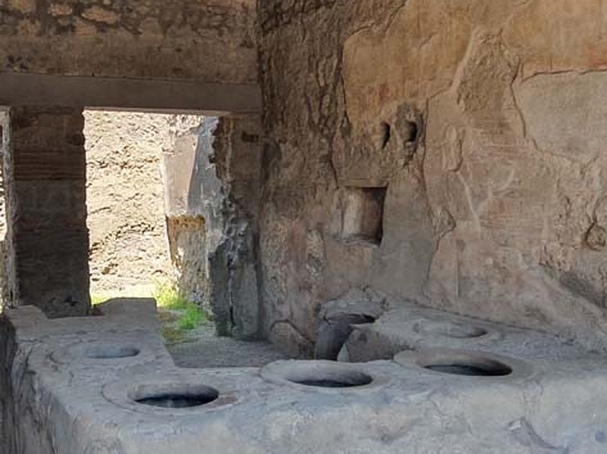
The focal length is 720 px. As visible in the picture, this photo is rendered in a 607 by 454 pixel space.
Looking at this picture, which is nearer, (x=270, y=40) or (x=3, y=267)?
(x=270, y=40)

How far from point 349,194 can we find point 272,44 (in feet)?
5.20

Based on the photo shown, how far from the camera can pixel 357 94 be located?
4831 millimetres

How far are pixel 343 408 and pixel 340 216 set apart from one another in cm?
284

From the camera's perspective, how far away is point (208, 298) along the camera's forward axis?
26.3ft

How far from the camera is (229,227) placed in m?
6.31

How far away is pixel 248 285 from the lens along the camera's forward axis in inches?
243

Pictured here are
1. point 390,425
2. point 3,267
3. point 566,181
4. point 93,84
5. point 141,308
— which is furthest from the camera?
point 3,267

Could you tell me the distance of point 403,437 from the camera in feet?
7.76

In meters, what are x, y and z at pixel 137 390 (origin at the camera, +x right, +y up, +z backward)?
(-0.59, -0.58, -2.47)

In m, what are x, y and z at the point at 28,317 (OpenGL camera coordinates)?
(-1.55, -0.51, -3.85)

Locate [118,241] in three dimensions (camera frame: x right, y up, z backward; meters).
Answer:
(-3.06, -0.24, -11.48)

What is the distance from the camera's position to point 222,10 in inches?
232

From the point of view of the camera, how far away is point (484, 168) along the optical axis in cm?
384

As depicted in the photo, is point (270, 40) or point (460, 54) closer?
point (460, 54)

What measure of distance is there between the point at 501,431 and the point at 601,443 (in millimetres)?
455

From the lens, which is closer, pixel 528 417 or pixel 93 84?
pixel 528 417

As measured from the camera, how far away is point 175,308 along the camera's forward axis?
867 cm

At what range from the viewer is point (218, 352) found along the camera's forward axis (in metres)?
5.73

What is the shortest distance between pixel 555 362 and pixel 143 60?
12.6ft

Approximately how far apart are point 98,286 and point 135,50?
645 cm

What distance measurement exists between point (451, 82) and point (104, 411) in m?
2.71

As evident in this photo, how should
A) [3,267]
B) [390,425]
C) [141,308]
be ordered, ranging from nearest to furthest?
[390,425], [141,308], [3,267]
